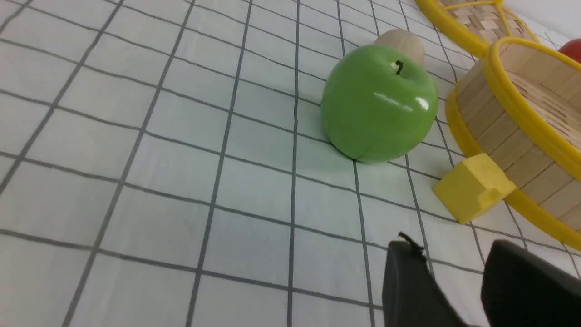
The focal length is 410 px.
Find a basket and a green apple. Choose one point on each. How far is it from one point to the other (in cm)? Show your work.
Basket: pixel (513, 106), depth ≈ 33.1 cm
Green apple: pixel (380, 93), depth ≈ 25.9 cm
Offset across the image ≈ 12.2 cm
Depth offset = 33.1 − 25.9 = 7.2 cm
Straight-line distance = √(offset across the image² + depth offset²) = √(12.2² + 7.2²) = 14.2 cm
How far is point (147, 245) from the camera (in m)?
0.198
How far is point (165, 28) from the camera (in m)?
0.315
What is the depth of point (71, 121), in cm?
22.7
